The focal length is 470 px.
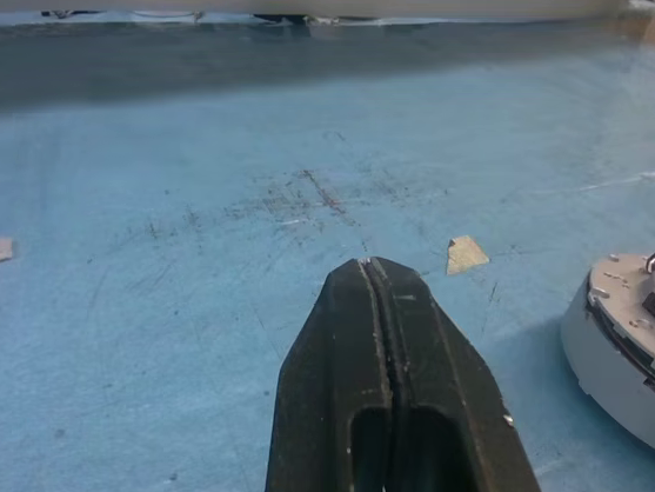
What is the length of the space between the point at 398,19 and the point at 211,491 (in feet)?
2.276

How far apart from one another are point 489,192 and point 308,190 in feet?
0.398

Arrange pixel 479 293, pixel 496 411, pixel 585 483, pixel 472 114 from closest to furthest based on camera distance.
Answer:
1. pixel 496 411
2. pixel 585 483
3. pixel 479 293
4. pixel 472 114

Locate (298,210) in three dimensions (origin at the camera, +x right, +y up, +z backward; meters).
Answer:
(-0.018, 0.021, -0.280)

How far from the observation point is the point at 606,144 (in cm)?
39.2

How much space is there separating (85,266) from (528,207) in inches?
10.33

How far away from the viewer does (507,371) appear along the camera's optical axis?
0.195m

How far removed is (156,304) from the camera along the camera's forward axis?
0.211 meters

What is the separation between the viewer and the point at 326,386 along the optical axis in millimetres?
62

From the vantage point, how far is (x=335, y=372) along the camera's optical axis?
0.063 metres

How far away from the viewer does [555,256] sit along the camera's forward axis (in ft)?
0.862

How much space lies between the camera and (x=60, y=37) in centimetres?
53.0

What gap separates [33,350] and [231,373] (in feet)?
0.269

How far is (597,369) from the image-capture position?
173 mm

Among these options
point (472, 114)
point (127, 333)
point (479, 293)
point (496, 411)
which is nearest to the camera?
point (496, 411)

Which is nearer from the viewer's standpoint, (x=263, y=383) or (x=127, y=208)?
(x=263, y=383)

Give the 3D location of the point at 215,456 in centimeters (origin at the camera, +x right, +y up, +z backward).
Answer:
(-3.8, -7.2, -15.7)

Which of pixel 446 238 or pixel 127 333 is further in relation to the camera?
pixel 446 238

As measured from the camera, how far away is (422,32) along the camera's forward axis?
667 millimetres

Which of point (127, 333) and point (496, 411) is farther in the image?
point (127, 333)

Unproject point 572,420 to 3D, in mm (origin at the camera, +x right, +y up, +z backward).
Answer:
(93, -67, -179)

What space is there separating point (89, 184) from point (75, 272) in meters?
0.086
